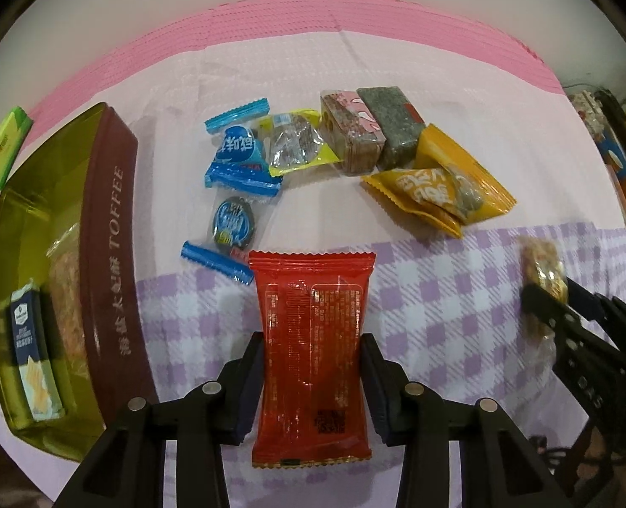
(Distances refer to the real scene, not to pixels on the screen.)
[request] Any idea how far the spot at pixel (x=346, y=96) is from the spot at pixel (x=326, y=258)? No need to be exact.
[reply] Around 0.10 m, point to point.
[request] Does the spot at pixel (x=113, y=289) sit beyond the 0.2 m mark from the camera?
[reply] No
[request] Which of the spot at pixel (x=271, y=428) and the spot at pixel (x=346, y=96) is at the greater distance from the camera?
[reply] The spot at pixel (x=346, y=96) is the farther one.
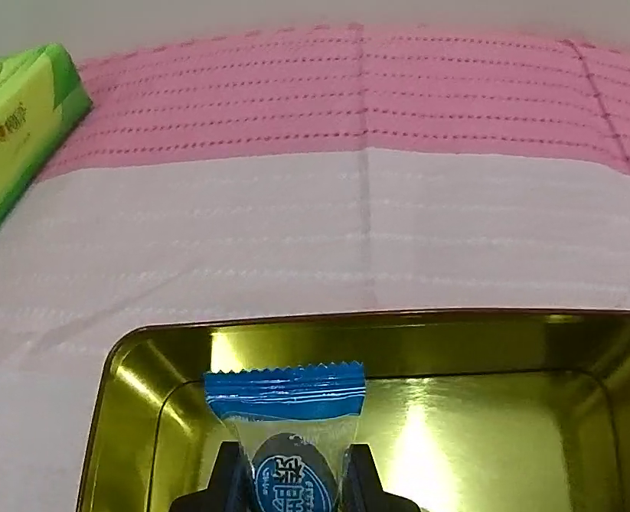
[request] Any idea how far the spot at pixel (x=81, y=188) is from the spot at pixel (x=623, y=271)? No need to be exact.
[reply] Around 0.29 m, point to point.
[request] Does the spot at pixel (x=81, y=188) sit beyond the 0.5 m mark from the camera?
[reply] No
[request] Which of the spot at pixel (x=568, y=494) and the spot at pixel (x=11, y=146) is at the greater distance from the camera?
[reply] The spot at pixel (x=11, y=146) is the farther one.
